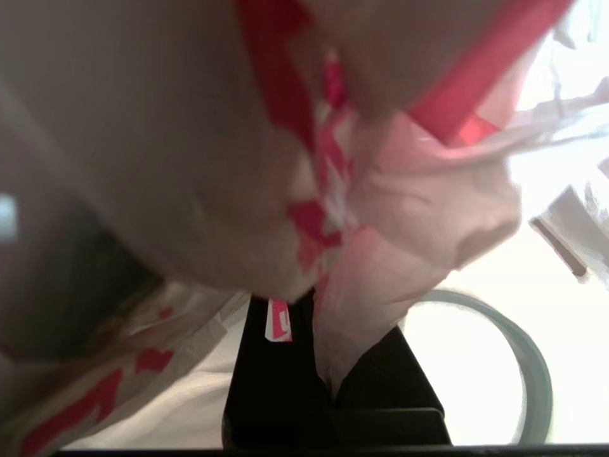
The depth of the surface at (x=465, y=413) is 39 centimeters.
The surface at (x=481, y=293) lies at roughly 37 centimeters from the camera.
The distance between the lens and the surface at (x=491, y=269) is 37 centimeters.
